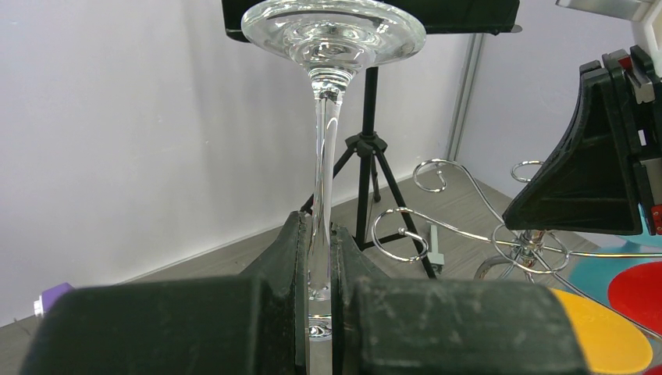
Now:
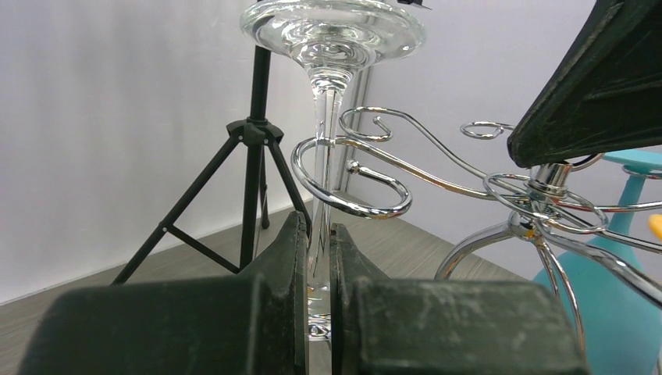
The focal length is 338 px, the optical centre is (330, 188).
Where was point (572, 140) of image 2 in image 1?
[537, 219]
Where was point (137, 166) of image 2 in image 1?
[283, 159]
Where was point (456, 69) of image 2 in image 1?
[574, 46]
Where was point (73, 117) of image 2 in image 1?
[245, 132]
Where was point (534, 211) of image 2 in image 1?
[520, 254]
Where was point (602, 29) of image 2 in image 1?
moved
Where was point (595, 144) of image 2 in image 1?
[551, 224]
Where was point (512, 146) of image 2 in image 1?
[503, 216]
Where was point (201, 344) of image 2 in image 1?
on the gripper
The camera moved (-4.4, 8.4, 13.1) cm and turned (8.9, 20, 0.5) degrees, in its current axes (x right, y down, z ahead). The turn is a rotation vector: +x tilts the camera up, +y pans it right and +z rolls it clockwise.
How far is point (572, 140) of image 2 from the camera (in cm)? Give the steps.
Same point in image 1: (537, 219)
Lens distortion: small
Without the rotation = (537, 219) rotated by (-8.9, -20, -0.5) degrees = (402, 265)
Parallax in x = 402 − 572 = -170 px
Pixels from centre = 402 − 330 = 72 px
Depth = (focal length × move right − pixels from centre × move ahead) / parallax = (338 × (-4.4) − 72 × 13.1) / (-170) = (-1487.2 − 943.2) / (-170) = -2430.4 / (-170) = 14.3 cm
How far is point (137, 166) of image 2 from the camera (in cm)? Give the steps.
Same point in image 1: (283, 159)
Lens distortion: small
Without the rotation = (283, 159) rotated by (-8.9, -20, -0.5) degrees = (151, 213)
Parallax in y = 213 − 166 = 47 px
Pixels from centre = 213 − 188 = 25 px
Depth = (focal length × move down − pixels from centre × move ahead) / parallax = (338 × 8.4 − 25 × 13.1) / 47 = (2839.2 − 327.5) / 47 = 2511.7 / 47 = 53.4 cm
